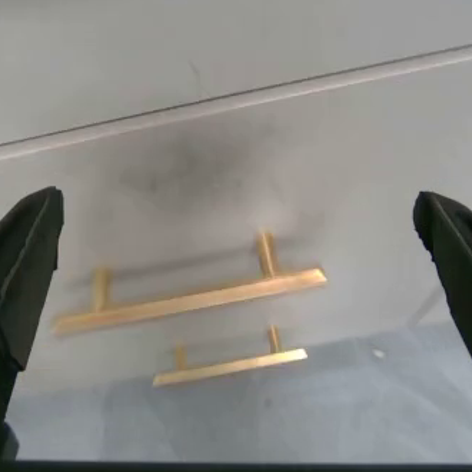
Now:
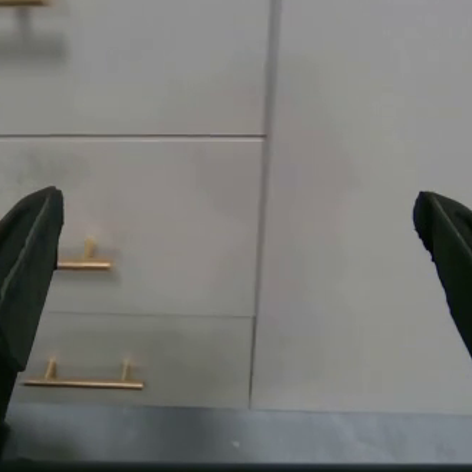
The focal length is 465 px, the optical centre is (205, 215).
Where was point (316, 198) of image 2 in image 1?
out of view
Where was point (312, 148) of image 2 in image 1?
out of view
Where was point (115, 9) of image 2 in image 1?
out of view
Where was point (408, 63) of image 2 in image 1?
out of view
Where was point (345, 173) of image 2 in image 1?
out of view
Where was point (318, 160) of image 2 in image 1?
out of view
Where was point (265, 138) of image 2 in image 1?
out of view
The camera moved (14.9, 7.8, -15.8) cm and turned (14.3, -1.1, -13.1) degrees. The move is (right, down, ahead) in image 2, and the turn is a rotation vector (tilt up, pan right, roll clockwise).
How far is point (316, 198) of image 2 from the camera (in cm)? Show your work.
In image 1: out of view, so can't triangulate
Depth by eye ≈ 37.4 cm
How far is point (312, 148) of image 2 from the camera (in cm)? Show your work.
In image 1: out of view, so can't triangulate
Depth by eye ≈ 33.8 cm
